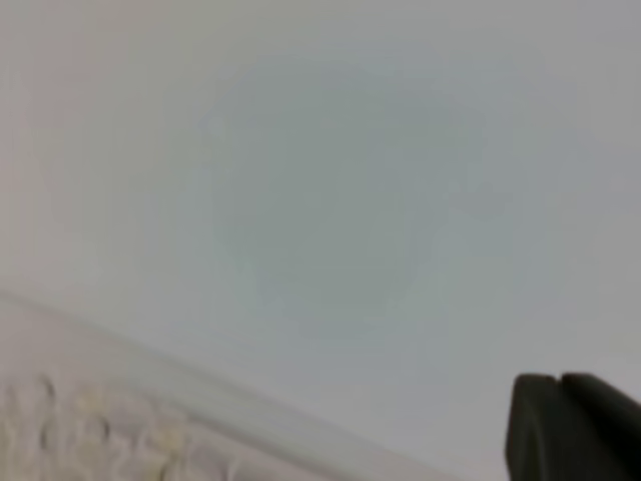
is the spot at (193, 243) closer than 73 cm to the camera
Reply YES or NO.
YES
Need depth of the spot at (126, 224) from the camera. Report lengths in cm. A rough figure will do.
36 cm
does the spot at (450, 81) exceed 20 cm in distance from the camera
Reply YES or NO.
YES
Find the depth of the spot at (269, 113). Report lengths in cm. A rough figure will do.
30 cm
Tell me how far into the scene the spot at (223, 405) sits, measured from the camera. Report lengths in cm. A rough figure will do.
36 cm
Work out how far the spot at (165, 268) is from the camera's viewpoint. Report lengths in cm. A rough figure will do.
36 cm
